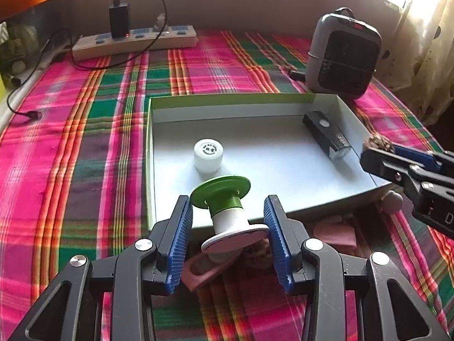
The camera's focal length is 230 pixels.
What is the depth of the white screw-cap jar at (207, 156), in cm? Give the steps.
Real size ≈ 2.5 cm
Endpoints: (193, 156), (222, 156)
Size in pixels = 222 - 193 = 29 px
Distance = focal length · real size / size in pixels = 230 · 2.5 / 29 = 19.8 cm
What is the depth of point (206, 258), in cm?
13.6
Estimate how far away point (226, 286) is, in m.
0.141
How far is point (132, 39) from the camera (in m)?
0.374
